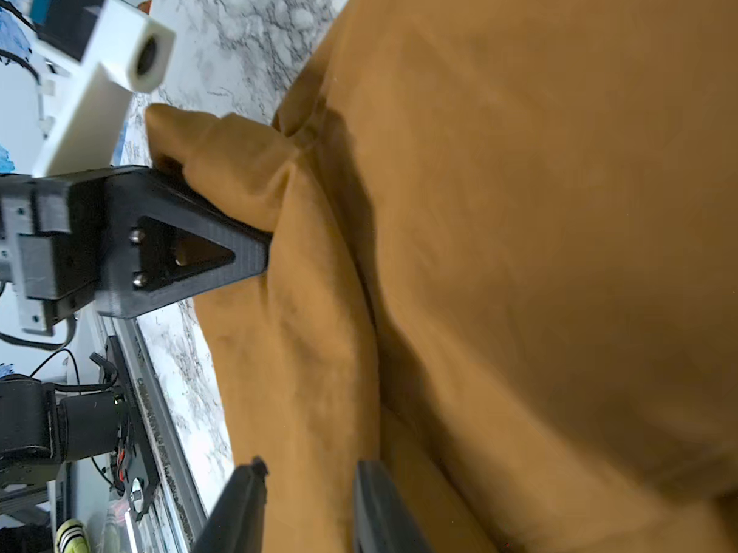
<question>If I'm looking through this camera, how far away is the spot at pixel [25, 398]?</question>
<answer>Around 0.349 m.</answer>
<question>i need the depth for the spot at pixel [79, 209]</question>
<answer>Around 0.147 m.</answer>
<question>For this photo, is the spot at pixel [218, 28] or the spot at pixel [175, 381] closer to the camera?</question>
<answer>The spot at pixel [218, 28].</answer>
